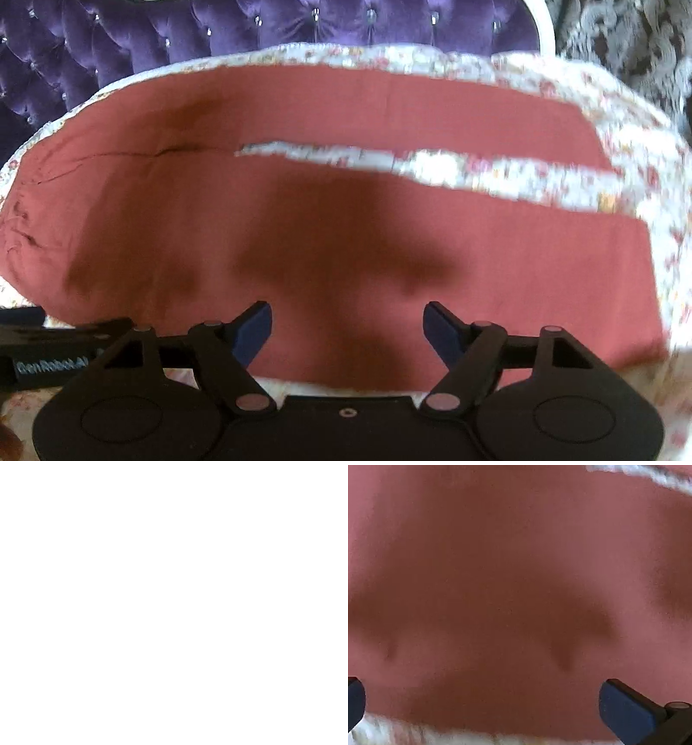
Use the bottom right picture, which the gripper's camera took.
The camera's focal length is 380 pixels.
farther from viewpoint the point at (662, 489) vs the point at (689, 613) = the point at (662, 489)
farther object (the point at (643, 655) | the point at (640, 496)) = the point at (640, 496)
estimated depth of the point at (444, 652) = 7.9 inches
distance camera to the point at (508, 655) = 7.9 inches
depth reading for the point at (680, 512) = 9.8 inches
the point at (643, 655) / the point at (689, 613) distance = 1.6 inches
